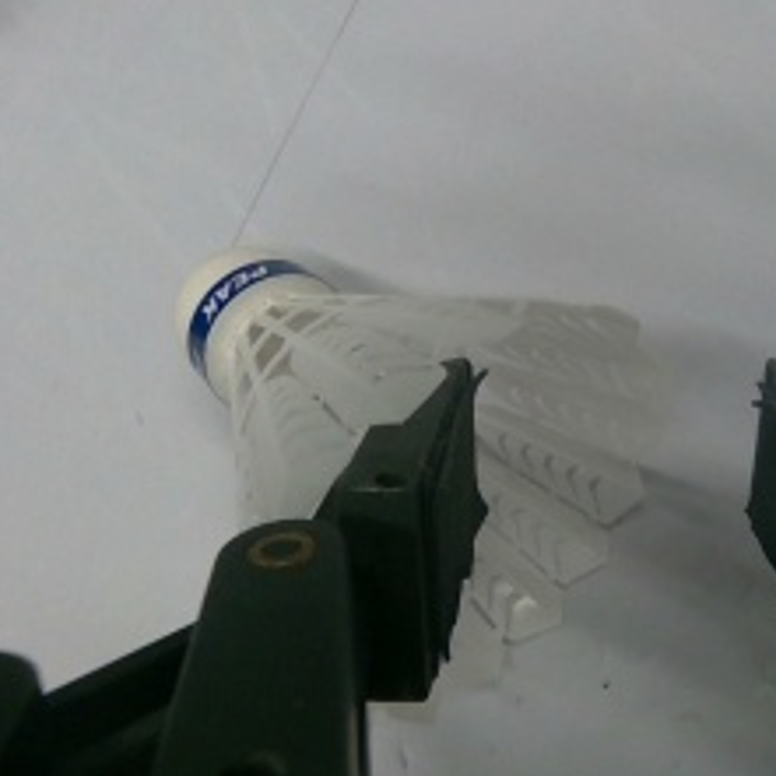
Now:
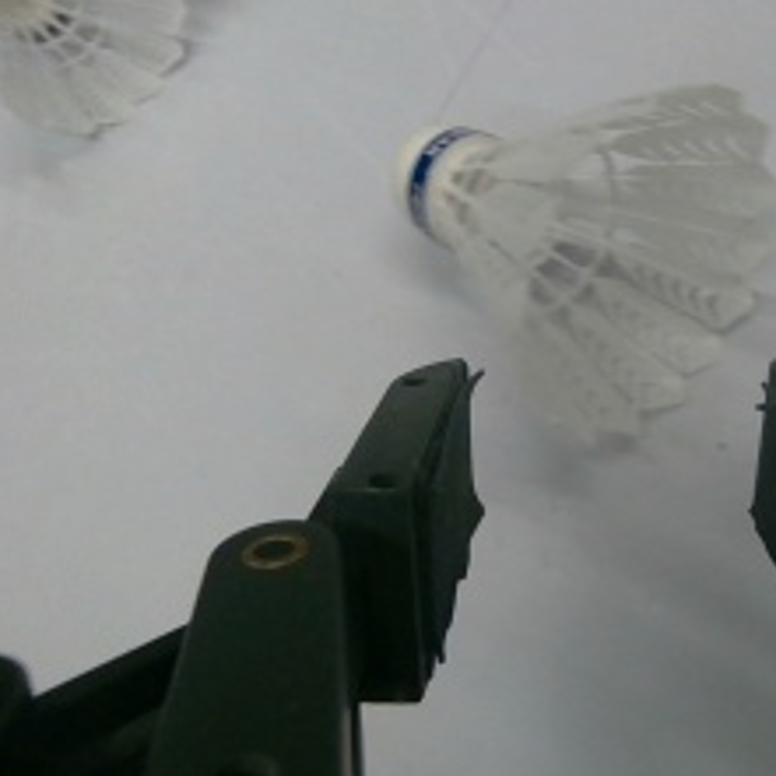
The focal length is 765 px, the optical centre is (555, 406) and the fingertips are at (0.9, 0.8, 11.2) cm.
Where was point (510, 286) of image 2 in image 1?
[312, 457]
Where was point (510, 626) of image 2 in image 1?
out of view
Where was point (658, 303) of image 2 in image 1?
[528, 484]
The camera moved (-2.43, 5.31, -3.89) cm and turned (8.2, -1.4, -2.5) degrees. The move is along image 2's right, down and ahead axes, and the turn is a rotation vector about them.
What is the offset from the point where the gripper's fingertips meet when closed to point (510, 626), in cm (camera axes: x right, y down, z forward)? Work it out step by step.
In image 1: out of view, so can't triangulate
Depth by eye: about 14.5 cm
Right of the camera = (x - centre x) * depth / focal length = (510 - 555) * 14.5 / 765 = -0.9 cm
Down from the camera = (y - centre y) * depth / focal length = (626 - 406) * 14.5 / 765 = 4.2 cm
From the fingertips = (right, down, depth) - fingertips = (-0.9, 4.2, 14.5) - (0.9, 0.8, 11.2) = (-1.8, 3.4, 3.3) cm
Is that point where the fingertips would close? no
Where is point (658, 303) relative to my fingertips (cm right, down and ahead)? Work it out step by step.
In image 1: (528, 484)
Lens distortion: small
Without the rotation = (528, 484) rotated by (-8.2, 1.4, 2.5) degrees = (540, 596)
Disparity in y = 596 - 303 = 293 px
Pixels from centre = 596 - 406 = 190 px
Depth = (focal length * move down - pixels from centre * move ahead) / disparity = (765 * 5.31 - 190 * (-3.89)) / 293 = (4062.15 - (-739.1)) / 293 = 4801.25 / 293 = 16.4 cm
Right of the camera = (x - centre x) * depth / focal length = (658 - 555) * 16.4 / 765 = 2.2 cm
Down from the camera = (y - centre y) * depth / focal length = (303 - 406) * 16.4 / 765 = -2.2 cm
From the fingertips = (right, down, depth) - fingertips = (2.2, -2.2, 16.4) - (0.9, 0.8, 11.2) = (1.3, -3.0, 5.2) cm
Is that point where the fingertips would close? no
